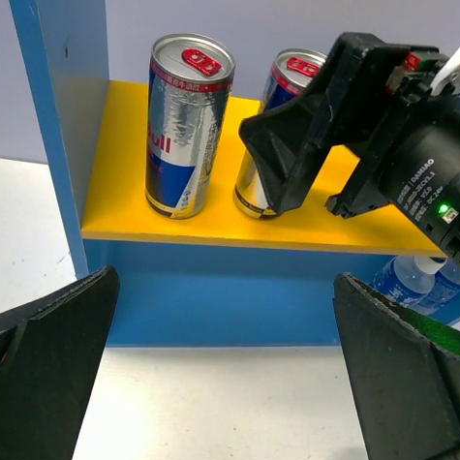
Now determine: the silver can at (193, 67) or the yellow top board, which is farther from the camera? The yellow top board.
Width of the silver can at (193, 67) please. 4.8 centimeters.
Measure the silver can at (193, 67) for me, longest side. 13.6 centimeters.
